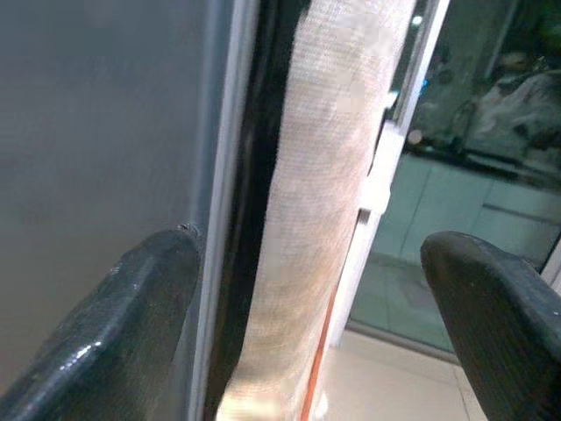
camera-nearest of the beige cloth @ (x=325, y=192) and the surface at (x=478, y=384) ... the surface at (x=478, y=384)
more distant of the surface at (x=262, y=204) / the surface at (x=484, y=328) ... the surface at (x=262, y=204)
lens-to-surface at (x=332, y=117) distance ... 10.3 centimeters
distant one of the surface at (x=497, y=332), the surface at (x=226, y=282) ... the surface at (x=226, y=282)
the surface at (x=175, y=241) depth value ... 9.0 centimeters
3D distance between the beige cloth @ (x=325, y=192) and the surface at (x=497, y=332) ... 6.2 centimeters
